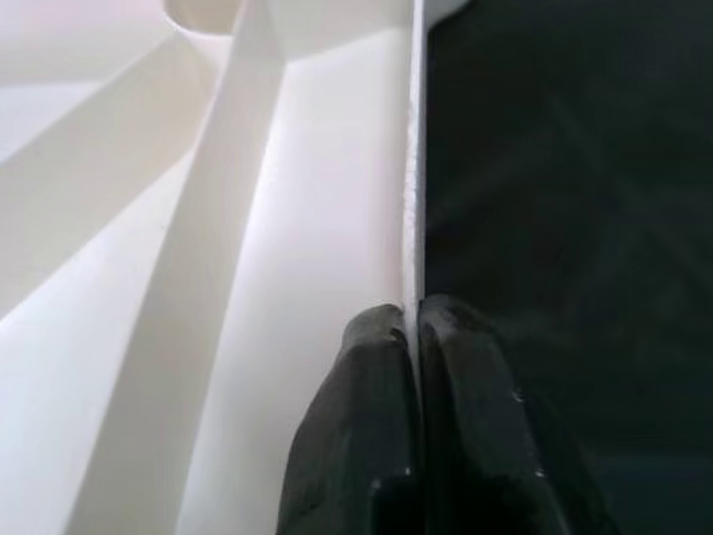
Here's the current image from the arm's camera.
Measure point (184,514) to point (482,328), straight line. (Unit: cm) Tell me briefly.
approx 8.3cm
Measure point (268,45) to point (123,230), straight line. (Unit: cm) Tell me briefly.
approx 7.9cm
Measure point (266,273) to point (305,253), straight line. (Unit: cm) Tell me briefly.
approx 1.2cm
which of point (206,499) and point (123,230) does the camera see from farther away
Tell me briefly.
That would be point (123,230).
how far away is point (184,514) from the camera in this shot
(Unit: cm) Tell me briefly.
About 11.8cm.
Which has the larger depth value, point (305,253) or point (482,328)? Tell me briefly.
The farther one is point (305,253).
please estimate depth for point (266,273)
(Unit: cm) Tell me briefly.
15.3cm.
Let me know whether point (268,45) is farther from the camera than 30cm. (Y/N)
N
